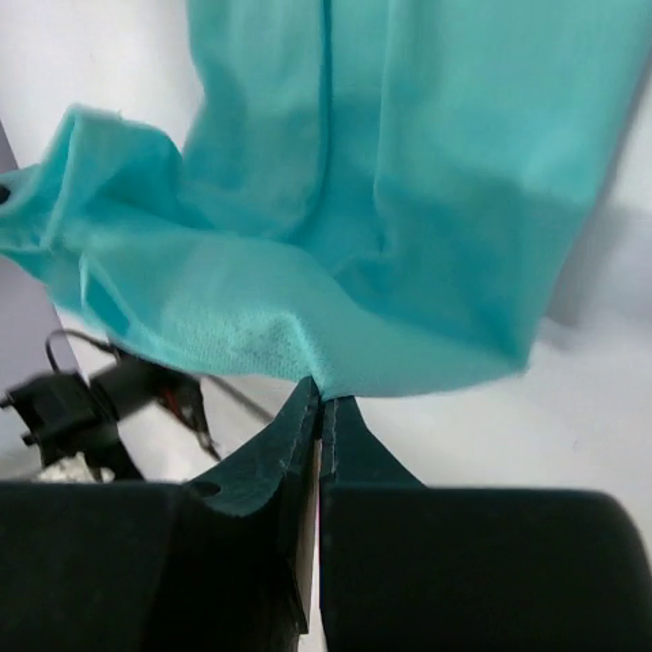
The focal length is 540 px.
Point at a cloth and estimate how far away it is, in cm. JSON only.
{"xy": [371, 207], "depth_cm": 25.2}
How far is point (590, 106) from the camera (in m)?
0.17
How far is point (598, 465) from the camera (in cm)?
24.6
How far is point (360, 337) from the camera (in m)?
0.16
